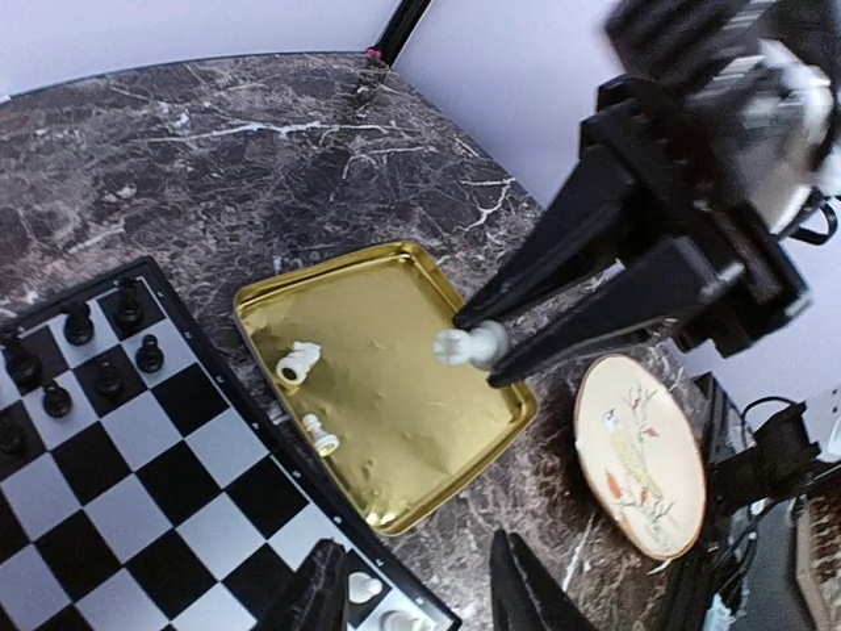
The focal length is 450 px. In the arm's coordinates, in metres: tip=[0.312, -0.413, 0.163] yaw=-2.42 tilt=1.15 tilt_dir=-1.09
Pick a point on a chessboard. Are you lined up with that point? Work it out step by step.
Chessboard: pixel (159, 506)
Going straight down, the gripper lands at: (287, 586)
Error right in the image: about -0.068 m
Error up in the image: about 0.025 m
Image right, in the arm's axes = (cos(yaw), sin(yaw)) = (cos(-2.42), sin(-2.42)) = (-0.751, -0.661)
Image up, in the arm's axes = (-sin(yaw), cos(yaw)) = (0.661, -0.751)
Move = error right * image right + error up * image up = -0.068 * (-0.751, -0.661) + 0.025 * (0.661, -0.751) = (0.068, 0.026) m
New position = tip + move = (0.312, -0.413) + (0.068, 0.026) = (0.380, -0.387) m
Length of the move = sqrt(0.068^2 + 0.026^2) = 0.073 m
Lined up (within 0.02 m)? 0.073 >= 0.02, so no
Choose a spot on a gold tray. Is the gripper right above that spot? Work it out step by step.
Gold tray: pixel (422, 426)
Going straight down, the gripper lands at: (287, 586)
Error right in the image: about 0.079 m
Error up in the image: about 0.109 m
Image right, in the arm's axes = (cos(yaw), sin(yaw)) = (cos(-2.42), sin(-2.42)) = (-0.751, -0.661)
Image up, in the arm's axes = (-sin(yaw), cos(yaw)) = (0.661, -0.751)
Move = error right * image right + error up * image up = 0.079 * (-0.751, -0.661) + 0.109 * (0.661, -0.751) = (0.013, -0.134) m
New position = tip + move = (0.312, -0.413) + (0.013, -0.134) = (0.325, -0.547) m
Length of the move = sqrt(0.013^2 + (-0.134)^2) = 0.135 m
Lined up (within 0.02 m)? 0.135 >= 0.02, so no
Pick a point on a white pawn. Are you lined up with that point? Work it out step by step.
White pawn: pixel (363, 588)
Going straight down, the gripper lands at: (287, 586)
Error right in the image: about 0.034 m
Error up in the image: about 0.001 m
Image right, in the arm's axes = (cos(yaw), sin(yaw)) = (cos(-2.42), sin(-2.42)) = (-0.751, -0.661)
Image up, in the arm's axes = (-sin(yaw), cos(yaw)) = (0.661, -0.751)
Move = error right * image right + error up * image up = 0.034 * (-0.751, -0.661) + 0.001 * (0.661, -0.751) = (-0.025, -0.023) m
New position = tip + move = (0.312, -0.413) + (-0.025, -0.023) = (0.287, -0.436) m
Length of the move = sqrt((-0.025)^2 + (-0.023)^2) = 0.034 m
Lined up (within 0.02 m)? 0.034 >= 0.02, so no
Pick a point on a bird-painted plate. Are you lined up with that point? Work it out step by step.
Bird-painted plate: pixel (635, 441)
Going straight down, the gripper lands at: (287, 586)
Error right in the image: about 0.304 m
Error up in the image: about 0.126 m
Image right, in the arm's axes = (cos(yaw), sin(yaw)) = (cos(-2.42), sin(-2.42)) = (-0.751, -0.661)
Image up, in the arm's axes = (-sin(yaw), cos(yaw)) = (0.661, -0.751)
Move = error right * image right + error up * image up = 0.304 * (-0.751, -0.661) + 0.126 * (0.661, -0.751) = (-0.145, -0.296) m
New position = tip + move = (0.312, -0.413) + (-0.145, -0.296) = (0.167, -0.709) m
Length of the move = sqrt((-0.145)^2 + (-0.296)^2) = 0.330 m
Lined up (within 0.02 m)? 0.330 >= 0.02, so no
